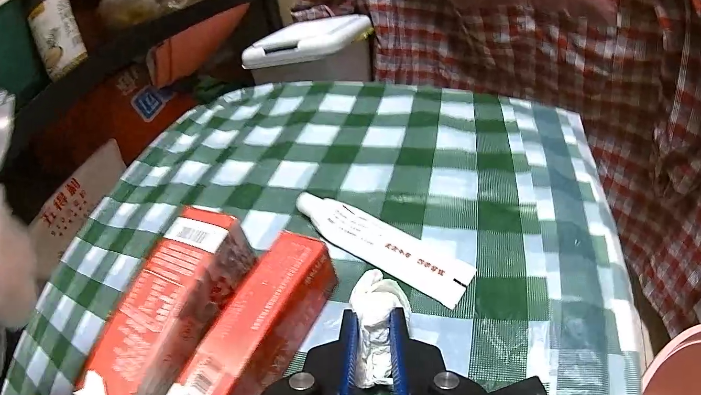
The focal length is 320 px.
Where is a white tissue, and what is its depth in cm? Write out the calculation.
Position in the image: (373, 297)
Opposite edges: (377, 270), (385, 384)
Apparent size = sqrt((385 - 377)^2 + (384 - 270)^2) = 114 px
True size ≈ 4.8 cm
Distance from the camera = focal length * true size / apparent size = 320 * 4.8 / 114 = 13.5 cm
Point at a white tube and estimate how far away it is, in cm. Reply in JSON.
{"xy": [376, 242], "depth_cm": 18.3}
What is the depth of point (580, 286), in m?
0.148
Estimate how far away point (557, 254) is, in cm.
16.3
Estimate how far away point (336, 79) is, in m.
0.494
